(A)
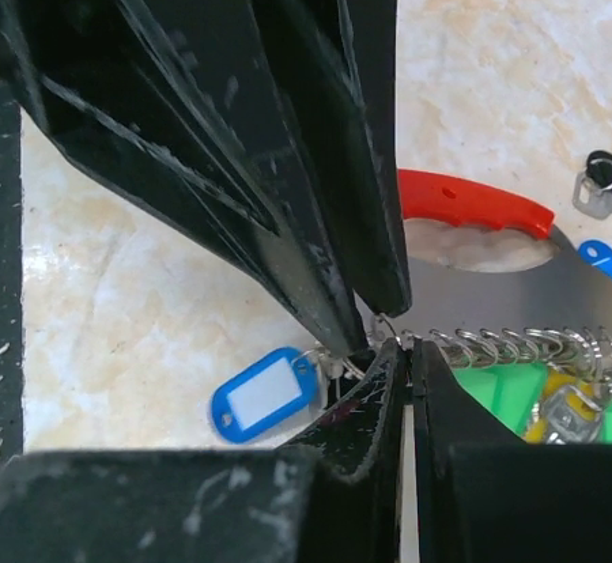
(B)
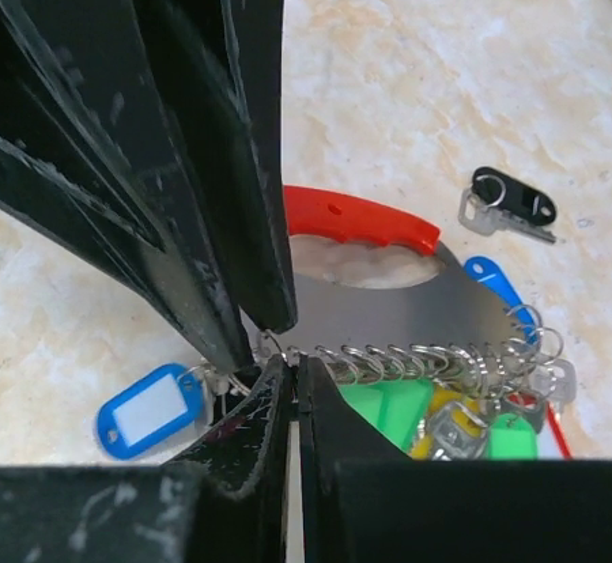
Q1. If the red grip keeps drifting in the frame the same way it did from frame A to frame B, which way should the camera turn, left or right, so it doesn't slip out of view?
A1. left

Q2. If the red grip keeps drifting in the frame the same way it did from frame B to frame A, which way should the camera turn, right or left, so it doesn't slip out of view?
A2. right

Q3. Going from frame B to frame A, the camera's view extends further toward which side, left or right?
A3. left

